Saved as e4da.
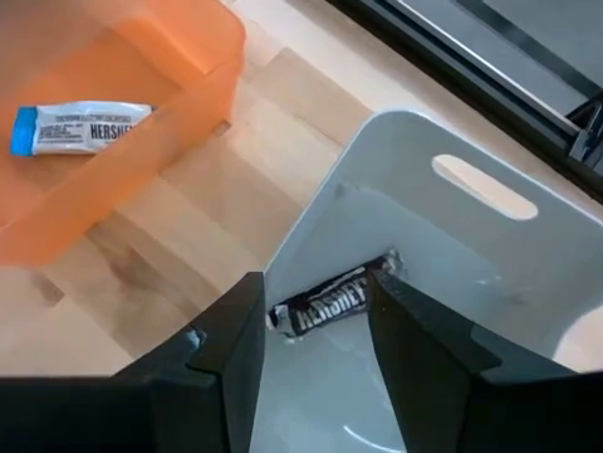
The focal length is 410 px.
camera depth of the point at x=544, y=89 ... 54.0 inches
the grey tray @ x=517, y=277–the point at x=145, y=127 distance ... 8.6 inches
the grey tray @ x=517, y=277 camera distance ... 9.4 inches
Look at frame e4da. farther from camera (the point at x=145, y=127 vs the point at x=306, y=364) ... the point at x=306, y=364
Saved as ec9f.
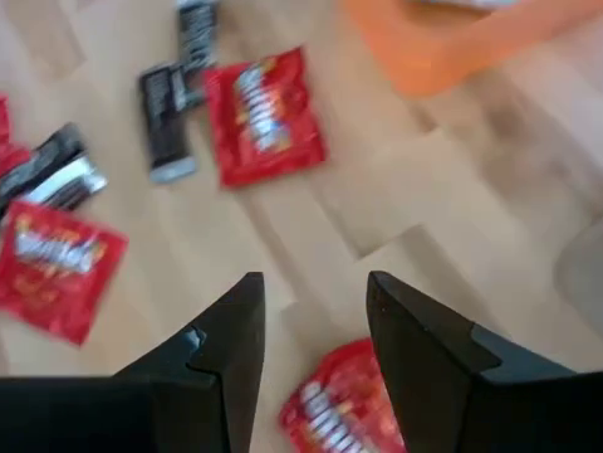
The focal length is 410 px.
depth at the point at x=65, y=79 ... 11.8 inches
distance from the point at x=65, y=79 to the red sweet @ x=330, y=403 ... 11.5 inches
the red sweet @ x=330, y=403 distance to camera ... 8.5 inches
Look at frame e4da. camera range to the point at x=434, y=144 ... 8.0 inches
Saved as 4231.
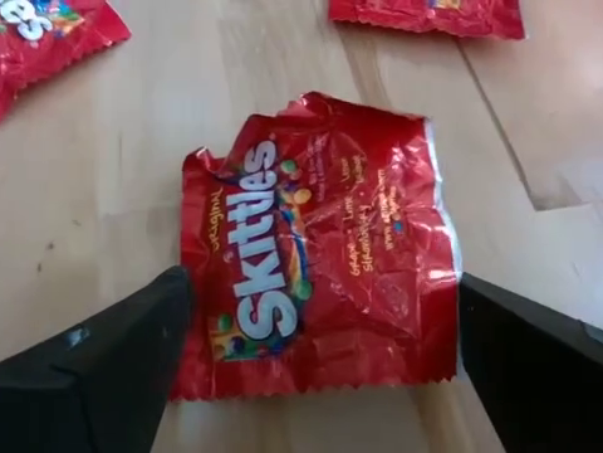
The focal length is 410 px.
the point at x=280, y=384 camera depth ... 3.1 inches
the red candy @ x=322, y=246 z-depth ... 3.3 inches
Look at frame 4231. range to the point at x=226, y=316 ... 3.3 inches
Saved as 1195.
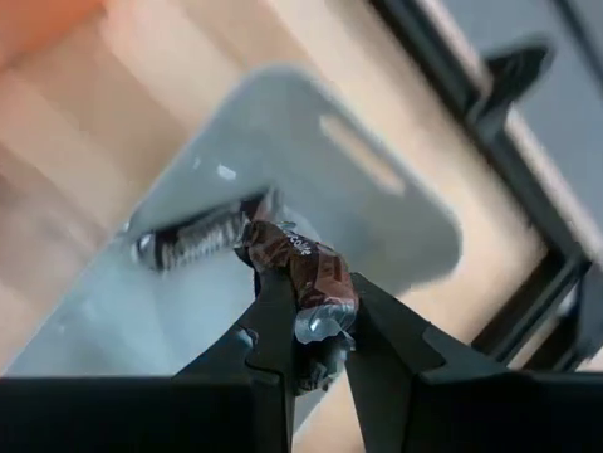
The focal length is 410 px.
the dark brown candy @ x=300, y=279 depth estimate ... 3.7 inches
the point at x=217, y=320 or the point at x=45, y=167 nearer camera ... the point at x=45, y=167
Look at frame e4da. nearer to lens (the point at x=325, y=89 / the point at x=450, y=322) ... the point at x=450, y=322
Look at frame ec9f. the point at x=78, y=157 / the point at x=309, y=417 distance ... 8.7 inches
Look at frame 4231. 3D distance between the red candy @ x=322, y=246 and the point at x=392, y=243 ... 0.6 inches
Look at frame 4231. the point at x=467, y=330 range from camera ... 3.6 inches
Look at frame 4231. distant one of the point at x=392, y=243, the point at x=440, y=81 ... the point at x=440, y=81
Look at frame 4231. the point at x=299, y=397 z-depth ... 3.3 inches
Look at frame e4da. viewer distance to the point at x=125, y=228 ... 9.6 inches
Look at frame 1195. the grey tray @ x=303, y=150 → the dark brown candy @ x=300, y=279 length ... 6.2 inches
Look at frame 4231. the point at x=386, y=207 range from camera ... 3.3 inches
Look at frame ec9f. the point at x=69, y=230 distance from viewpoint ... 10.2 inches
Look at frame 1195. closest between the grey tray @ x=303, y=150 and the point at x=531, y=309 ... the grey tray @ x=303, y=150
